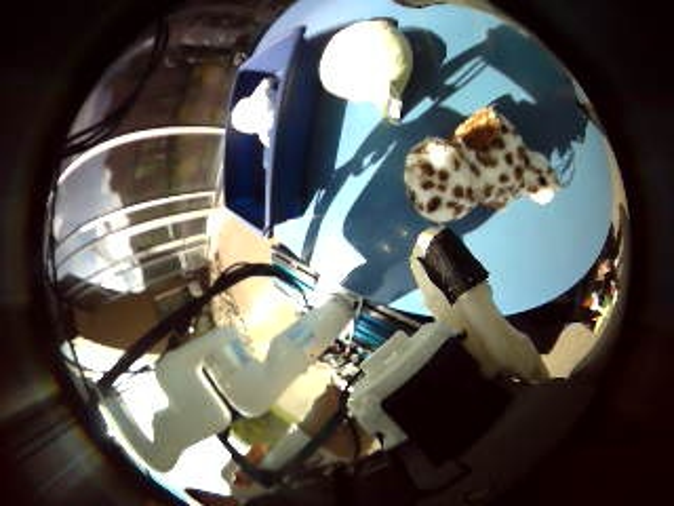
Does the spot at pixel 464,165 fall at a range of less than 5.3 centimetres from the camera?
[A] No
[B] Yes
[A] No
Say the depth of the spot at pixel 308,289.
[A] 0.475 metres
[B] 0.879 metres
[A] 0.475 metres
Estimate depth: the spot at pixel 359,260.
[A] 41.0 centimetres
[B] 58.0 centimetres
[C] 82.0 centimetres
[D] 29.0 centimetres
[D] 29.0 centimetres
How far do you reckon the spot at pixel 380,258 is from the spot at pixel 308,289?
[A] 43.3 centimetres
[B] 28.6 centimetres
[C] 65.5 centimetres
[B] 28.6 centimetres
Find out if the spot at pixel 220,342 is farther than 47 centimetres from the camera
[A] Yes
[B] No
[B] No
